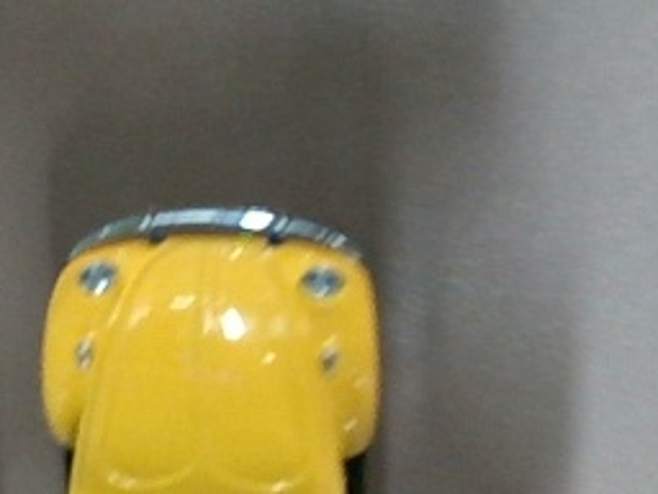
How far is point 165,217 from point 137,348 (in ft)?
0.09

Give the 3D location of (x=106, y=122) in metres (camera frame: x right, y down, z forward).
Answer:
(-0.034, -0.019, 0.148)

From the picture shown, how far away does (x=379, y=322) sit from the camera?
15.4 centimetres

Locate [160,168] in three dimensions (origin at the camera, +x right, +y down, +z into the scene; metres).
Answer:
(-0.026, -0.012, 0.149)

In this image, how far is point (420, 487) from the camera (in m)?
0.16

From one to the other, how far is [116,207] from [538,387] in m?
0.07

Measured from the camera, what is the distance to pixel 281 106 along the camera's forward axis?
149 millimetres

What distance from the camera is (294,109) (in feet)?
0.49

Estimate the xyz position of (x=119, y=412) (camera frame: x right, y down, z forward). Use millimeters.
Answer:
(-26, 21, 123)

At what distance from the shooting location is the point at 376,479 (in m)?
0.16

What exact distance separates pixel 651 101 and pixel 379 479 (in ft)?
0.23

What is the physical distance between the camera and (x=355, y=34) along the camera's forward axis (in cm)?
14.7

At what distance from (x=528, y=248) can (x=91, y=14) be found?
0.243 ft

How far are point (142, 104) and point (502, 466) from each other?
0.258 ft

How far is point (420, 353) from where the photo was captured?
0.15m

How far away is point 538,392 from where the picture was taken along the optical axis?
6.18 inches

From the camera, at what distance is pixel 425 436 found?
0.518 ft
